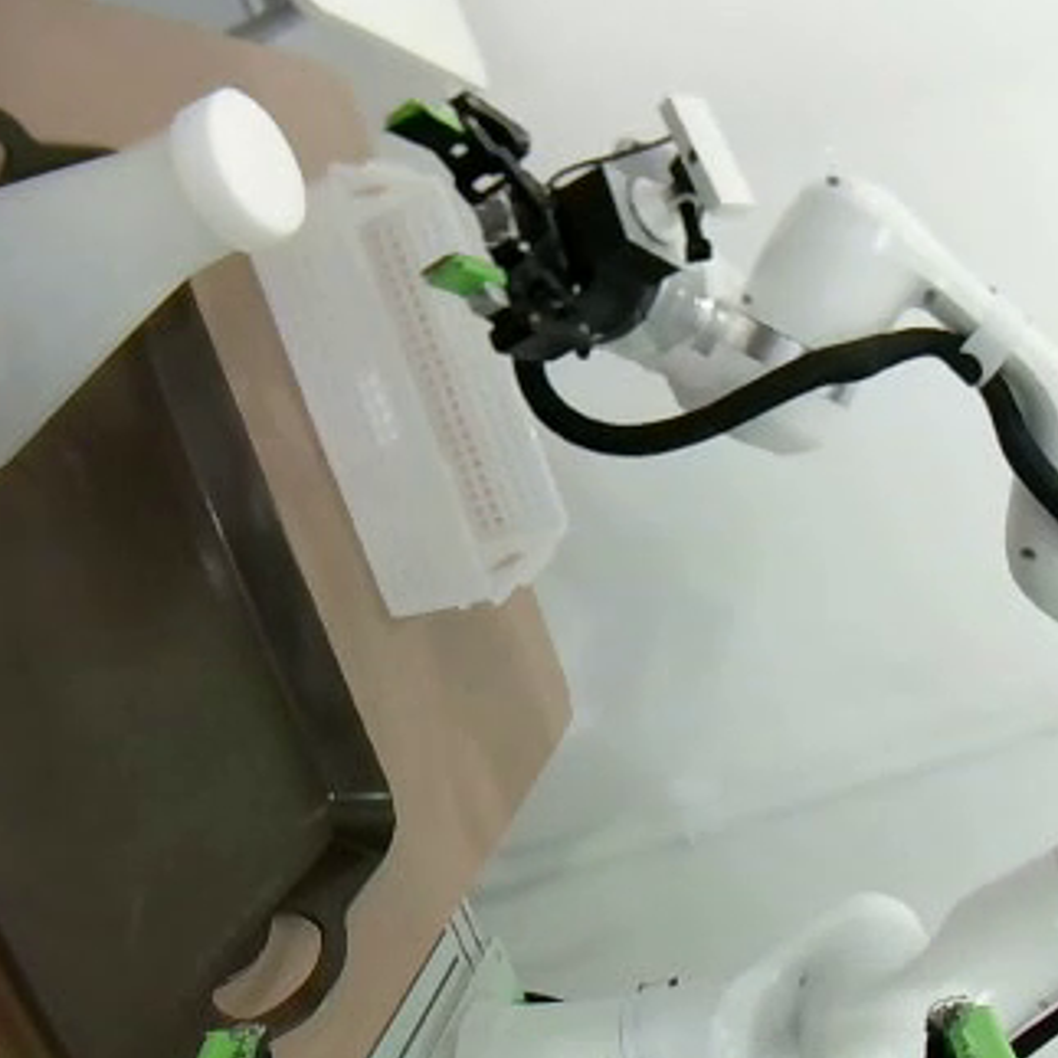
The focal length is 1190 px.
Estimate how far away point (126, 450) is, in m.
0.52
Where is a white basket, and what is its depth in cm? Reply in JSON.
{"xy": [414, 404], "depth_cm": 68.9}
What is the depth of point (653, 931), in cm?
208.8
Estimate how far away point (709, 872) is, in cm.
202.5
